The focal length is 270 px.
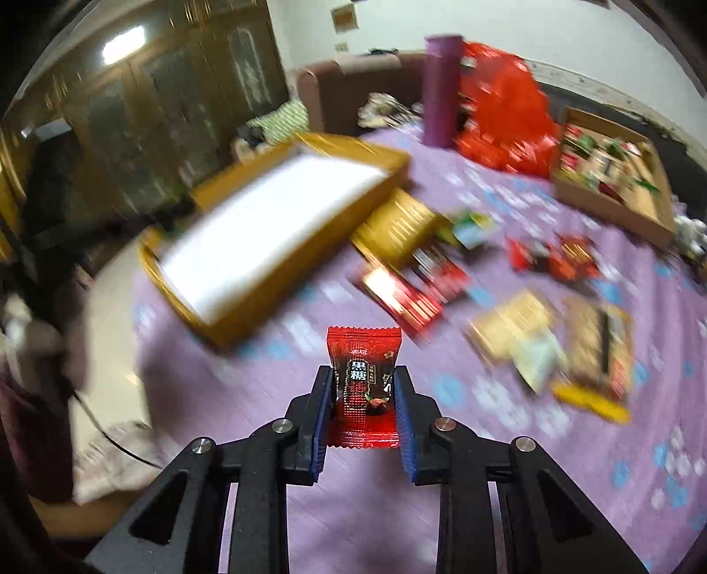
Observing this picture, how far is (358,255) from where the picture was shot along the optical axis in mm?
260

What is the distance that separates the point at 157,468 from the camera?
0.14 m

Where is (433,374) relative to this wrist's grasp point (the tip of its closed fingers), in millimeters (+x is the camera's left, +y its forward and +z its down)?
(-49, 50, 12)

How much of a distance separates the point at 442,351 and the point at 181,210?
21.9cm

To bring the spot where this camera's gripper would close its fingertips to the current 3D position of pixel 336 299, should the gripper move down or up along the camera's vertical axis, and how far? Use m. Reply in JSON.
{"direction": "up", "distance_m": 0.040}

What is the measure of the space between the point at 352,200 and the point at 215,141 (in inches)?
123.46

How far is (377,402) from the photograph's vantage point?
0.345ft

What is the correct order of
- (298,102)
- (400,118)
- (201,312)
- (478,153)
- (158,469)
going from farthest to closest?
(298,102), (400,118), (478,153), (201,312), (158,469)

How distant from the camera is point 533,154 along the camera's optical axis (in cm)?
30.1

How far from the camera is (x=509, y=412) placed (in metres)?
0.15

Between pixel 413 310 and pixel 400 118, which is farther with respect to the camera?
pixel 400 118

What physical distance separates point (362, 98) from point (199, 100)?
2130mm

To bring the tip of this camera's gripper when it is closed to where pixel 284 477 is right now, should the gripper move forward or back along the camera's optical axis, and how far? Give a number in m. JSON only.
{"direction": "back", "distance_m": 0.068}

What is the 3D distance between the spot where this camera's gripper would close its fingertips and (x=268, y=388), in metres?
0.09

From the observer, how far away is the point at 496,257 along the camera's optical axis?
23.7cm

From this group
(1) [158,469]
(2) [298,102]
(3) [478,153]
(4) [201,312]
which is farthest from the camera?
(2) [298,102]

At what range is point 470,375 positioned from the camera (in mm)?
174

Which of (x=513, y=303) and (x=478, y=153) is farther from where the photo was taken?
(x=478, y=153)

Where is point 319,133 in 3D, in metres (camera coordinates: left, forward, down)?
(0.217, 1.225, -0.899)

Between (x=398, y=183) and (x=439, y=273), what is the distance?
0.519ft

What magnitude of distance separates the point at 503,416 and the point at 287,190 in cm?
36.6

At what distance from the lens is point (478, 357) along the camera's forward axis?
7.14 inches

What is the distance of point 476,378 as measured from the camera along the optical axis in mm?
172

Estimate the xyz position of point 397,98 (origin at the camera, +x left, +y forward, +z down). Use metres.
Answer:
(-0.214, 1.260, -1.208)

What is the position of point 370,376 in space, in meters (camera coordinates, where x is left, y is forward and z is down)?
(-0.004, 0.112, 0.031)

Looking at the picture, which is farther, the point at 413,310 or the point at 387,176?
the point at 387,176

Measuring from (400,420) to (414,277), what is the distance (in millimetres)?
163
